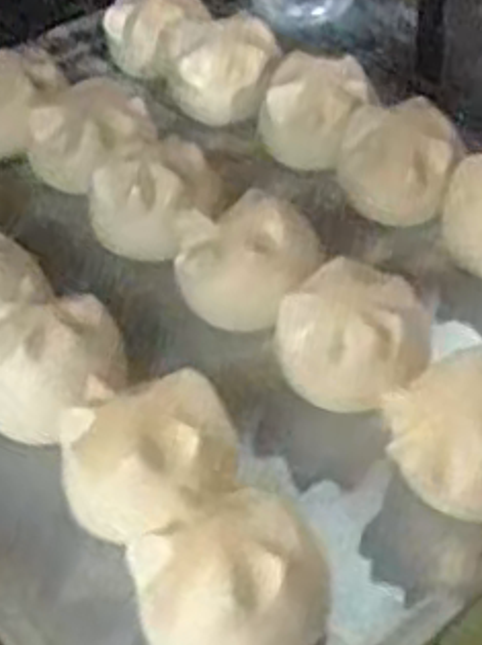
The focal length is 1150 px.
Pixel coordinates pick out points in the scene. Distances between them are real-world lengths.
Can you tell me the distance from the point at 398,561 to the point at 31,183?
0.33 metres

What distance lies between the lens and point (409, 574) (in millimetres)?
433

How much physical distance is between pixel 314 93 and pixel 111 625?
0.993ft

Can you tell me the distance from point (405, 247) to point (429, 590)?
19.4cm

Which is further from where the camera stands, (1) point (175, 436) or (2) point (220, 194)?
(2) point (220, 194)

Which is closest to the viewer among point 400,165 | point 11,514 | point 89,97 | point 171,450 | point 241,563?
point 241,563

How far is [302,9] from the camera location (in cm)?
77.8

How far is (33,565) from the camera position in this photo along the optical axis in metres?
0.47

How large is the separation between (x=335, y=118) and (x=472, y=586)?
0.28 meters

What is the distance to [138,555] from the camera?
41.3 centimetres

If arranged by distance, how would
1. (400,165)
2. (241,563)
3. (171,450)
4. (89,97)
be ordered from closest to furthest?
(241,563) < (171,450) < (400,165) < (89,97)

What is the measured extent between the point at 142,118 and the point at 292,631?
33.4cm

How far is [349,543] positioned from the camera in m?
0.45

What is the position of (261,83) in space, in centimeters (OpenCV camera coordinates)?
(1.2, -14.1, 67.0)

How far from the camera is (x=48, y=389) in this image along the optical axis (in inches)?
19.34

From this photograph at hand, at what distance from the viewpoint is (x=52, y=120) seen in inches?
24.58

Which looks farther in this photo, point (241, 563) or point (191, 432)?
point (191, 432)

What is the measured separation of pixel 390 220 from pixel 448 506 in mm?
182

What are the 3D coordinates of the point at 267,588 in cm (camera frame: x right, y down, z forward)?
(0.9, 8.7, 39.1)

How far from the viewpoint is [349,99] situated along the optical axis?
0.61 m

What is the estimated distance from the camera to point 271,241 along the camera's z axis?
20.43 inches

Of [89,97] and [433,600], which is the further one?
[89,97]

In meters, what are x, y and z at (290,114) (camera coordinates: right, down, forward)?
(0.026, -0.112, 0.612)
